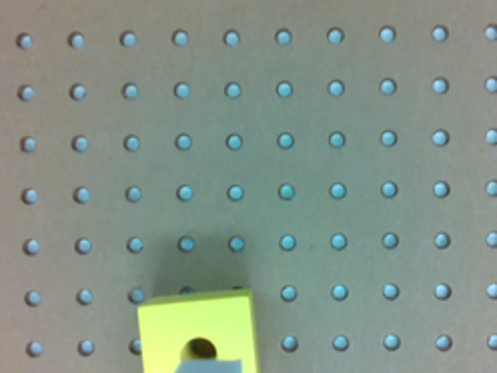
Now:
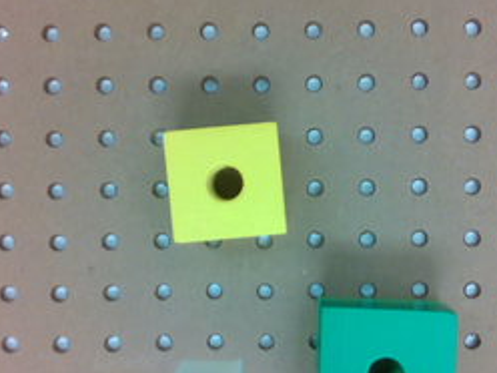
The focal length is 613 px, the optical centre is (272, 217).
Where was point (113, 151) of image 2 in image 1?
[90, 309]
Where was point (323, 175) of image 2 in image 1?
[298, 331]
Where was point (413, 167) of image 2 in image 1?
[386, 323]
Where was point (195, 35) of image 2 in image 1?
[172, 197]
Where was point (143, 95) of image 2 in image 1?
[121, 255]
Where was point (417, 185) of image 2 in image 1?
[390, 340]
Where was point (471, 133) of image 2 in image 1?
[442, 289]
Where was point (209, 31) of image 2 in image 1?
[185, 191]
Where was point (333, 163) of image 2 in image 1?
[307, 319]
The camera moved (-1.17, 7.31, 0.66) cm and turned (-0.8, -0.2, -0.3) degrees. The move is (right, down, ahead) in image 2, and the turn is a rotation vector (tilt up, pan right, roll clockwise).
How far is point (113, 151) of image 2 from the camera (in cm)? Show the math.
In image 1: (90, 309)
Lens distortion: small
Without the rotation = (90, 309) rotated by (0.8, 0.2, 0.3) degrees = (92, 299)
Shift in y = 299 − 151 = 148 px
Pixels from centre = 299 − 217 = 82 px
Depth = (focal length × move down − pixels from centre × move ahead) ÷ shift = (613 × 7.31 − 82 × 0.66) ÷ 148 = (4481.03 − 54.12) ÷ 148 = 4426.91 ÷ 148 = 29.9 cm
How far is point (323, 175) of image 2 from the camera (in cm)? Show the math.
In image 1: (298, 331)
Lens distortion: small
Without the rotation = (298, 331) rotated by (0.8, 0.2, 0.3) degrees = (300, 322)
Shift in y = 322 − 175 = 147 px
Pixels from centre = 322 − 217 = 105 px
Depth = (focal length × move down − pixels from centre × move ahead) ÷ shift = (613 × 7.31 − 105 × 0.66) ÷ 147 = (4481.03 − 69.3) ÷ 147 = 4411.73 ÷ 147 = 30.0 cm
